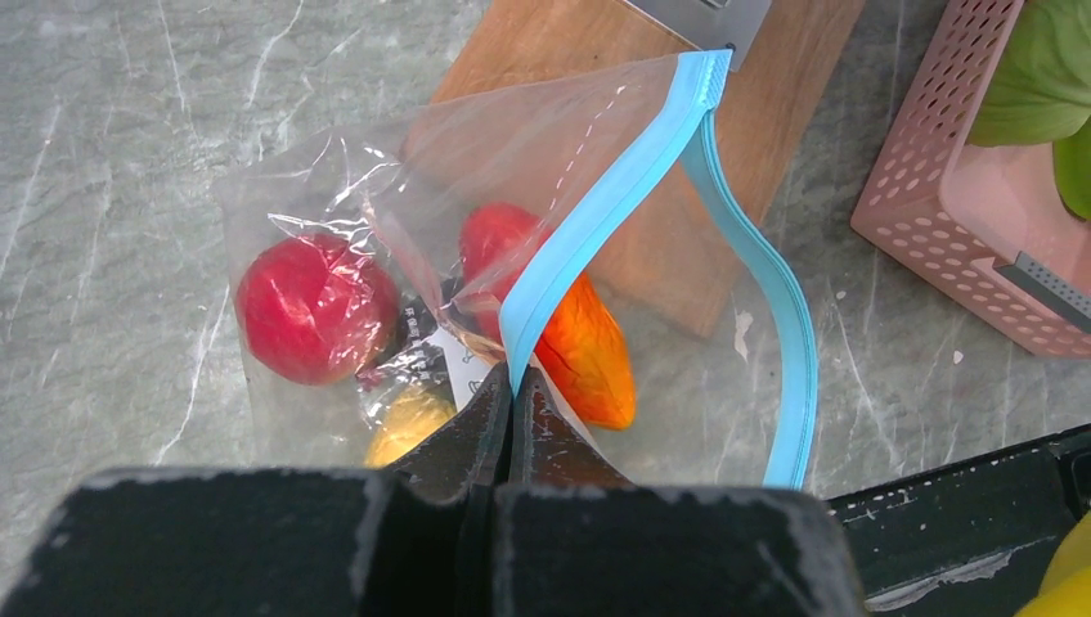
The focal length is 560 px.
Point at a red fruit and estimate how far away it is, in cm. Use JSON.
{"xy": [315, 298], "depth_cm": 25.4}
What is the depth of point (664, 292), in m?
0.346
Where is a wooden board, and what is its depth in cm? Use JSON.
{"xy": [539, 39], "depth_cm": 34.6}
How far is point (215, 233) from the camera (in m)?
0.307
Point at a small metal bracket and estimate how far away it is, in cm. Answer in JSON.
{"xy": [717, 25], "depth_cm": 37.1}
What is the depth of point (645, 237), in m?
0.348
